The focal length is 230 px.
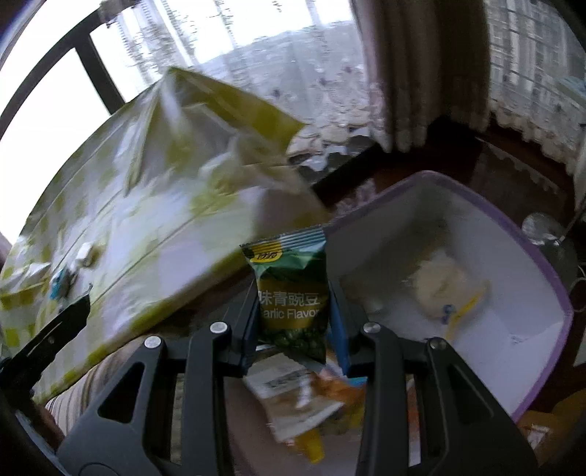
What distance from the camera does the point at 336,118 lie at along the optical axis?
3.094 ft

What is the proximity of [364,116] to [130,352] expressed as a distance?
4.015 feet

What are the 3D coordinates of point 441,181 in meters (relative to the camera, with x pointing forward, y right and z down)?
(0.208, 0.161, -0.053)

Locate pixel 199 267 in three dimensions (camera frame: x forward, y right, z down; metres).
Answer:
(0.188, -0.086, 0.034)

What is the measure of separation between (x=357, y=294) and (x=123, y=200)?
433 mm

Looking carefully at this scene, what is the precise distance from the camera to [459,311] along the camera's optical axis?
195 mm

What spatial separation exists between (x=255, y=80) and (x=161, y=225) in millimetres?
715

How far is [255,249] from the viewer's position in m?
0.114

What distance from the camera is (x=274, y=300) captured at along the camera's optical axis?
0.100 metres

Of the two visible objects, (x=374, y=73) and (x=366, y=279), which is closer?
(x=366, y=279)

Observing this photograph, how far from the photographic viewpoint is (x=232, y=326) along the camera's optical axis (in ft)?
0.260

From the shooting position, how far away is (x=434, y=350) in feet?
0.198

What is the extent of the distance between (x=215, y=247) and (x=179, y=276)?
0.150ft

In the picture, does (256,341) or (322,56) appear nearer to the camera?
(256,341)

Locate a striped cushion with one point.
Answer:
(81, 392)

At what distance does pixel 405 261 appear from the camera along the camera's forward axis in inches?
10.05

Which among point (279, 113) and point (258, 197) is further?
point (279, 113)

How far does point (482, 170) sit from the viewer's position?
945mm
